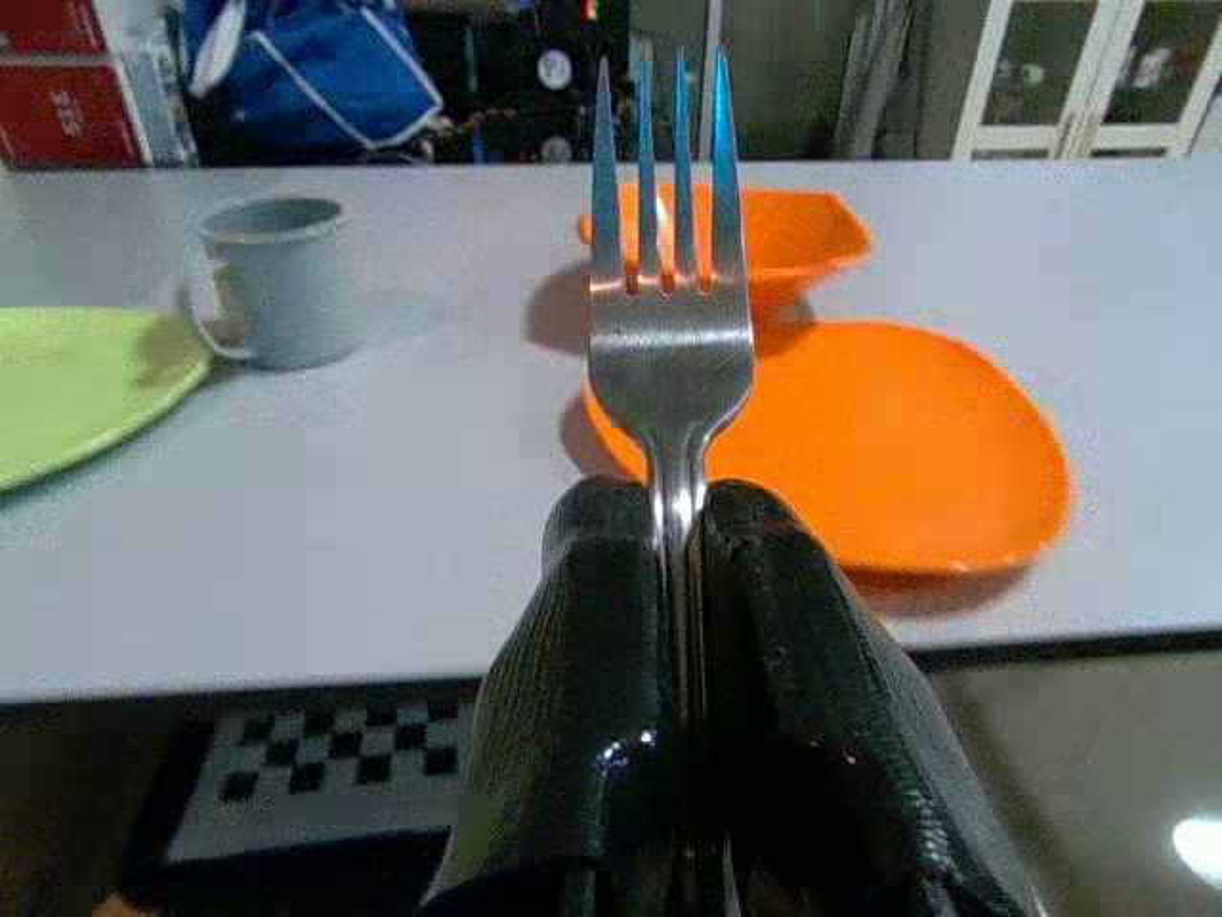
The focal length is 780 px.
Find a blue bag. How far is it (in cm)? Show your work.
Pixel: (325, 71)
Edges: (228, 75), (426, 75)
Span in pixels = 426 - 228 = 198 px
True span: about 21.1 cm
Depth = focal length * true span / span in pixels = 780 * 21.1 / 198 = 83.1 cm
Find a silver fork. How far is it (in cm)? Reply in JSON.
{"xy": [673, 354], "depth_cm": 11.5}
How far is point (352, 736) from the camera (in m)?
0.75
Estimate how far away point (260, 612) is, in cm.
27.7
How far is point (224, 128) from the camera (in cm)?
86.9
